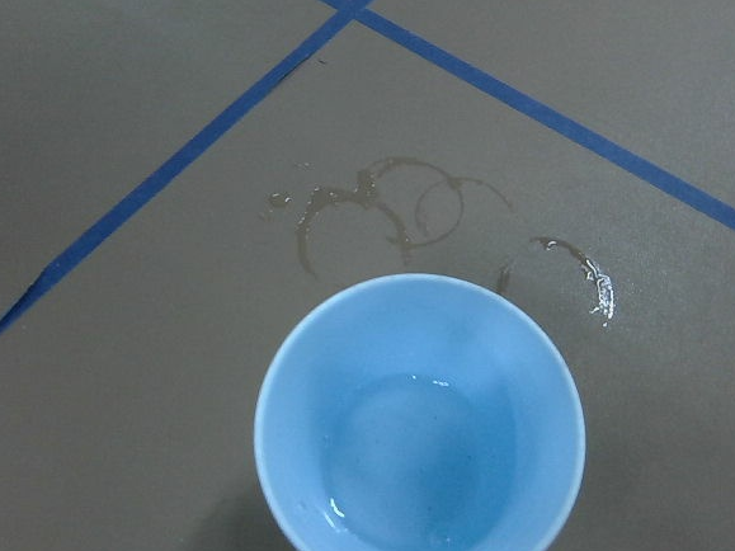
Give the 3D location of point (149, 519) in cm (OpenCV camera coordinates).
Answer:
(-7.8, 8.8, 20.9)

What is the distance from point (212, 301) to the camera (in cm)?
24.4

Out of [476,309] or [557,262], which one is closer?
[476,309]

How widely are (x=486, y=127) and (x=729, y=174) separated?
4.33 inches

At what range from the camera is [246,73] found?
29.7 cm

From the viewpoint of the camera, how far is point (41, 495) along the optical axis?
0.21 metres

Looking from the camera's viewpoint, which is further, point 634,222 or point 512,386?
point 634,222

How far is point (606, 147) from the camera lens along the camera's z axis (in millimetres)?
271

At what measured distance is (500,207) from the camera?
26.0 centimetres

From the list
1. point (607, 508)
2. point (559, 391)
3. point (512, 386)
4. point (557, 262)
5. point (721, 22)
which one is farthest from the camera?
point (721, 22)

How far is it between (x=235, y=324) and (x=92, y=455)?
7.2 centimetres

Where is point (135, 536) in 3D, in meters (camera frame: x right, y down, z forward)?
(-0.082, 0.093, 0.206)

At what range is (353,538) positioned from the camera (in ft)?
0.61

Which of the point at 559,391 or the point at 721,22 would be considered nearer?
the point at 559,391

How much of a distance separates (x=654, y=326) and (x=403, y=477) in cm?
11.8

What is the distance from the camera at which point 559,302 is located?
24.0 cm

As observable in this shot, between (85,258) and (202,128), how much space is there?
0.08 m

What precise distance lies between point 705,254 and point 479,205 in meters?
0.10

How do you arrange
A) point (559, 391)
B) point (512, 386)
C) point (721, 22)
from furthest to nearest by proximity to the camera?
point (721, 22) → point (512, 386) → point (559, 391)

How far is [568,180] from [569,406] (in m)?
0.15

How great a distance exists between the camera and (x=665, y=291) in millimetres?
240

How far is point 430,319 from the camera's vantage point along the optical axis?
0.576 feet

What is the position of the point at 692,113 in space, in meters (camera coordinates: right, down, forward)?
(0.154, -0.077, 0.278)
